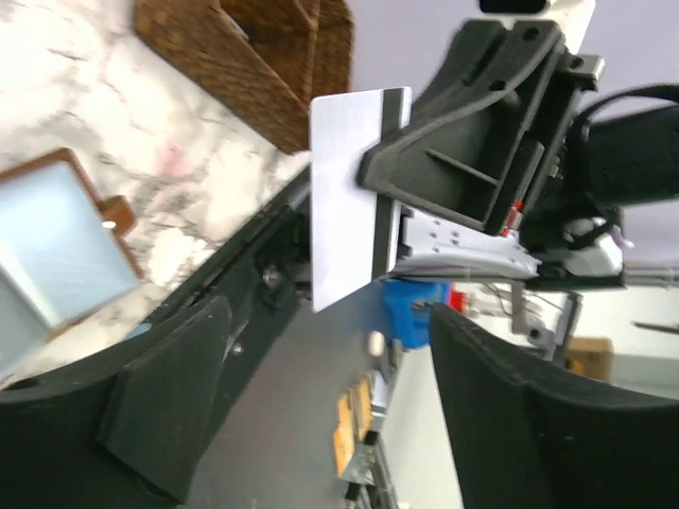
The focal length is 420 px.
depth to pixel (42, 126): 265 millimetres
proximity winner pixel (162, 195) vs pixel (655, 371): pixel (162, 195)
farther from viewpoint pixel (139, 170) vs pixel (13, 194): pixel (139, 170)
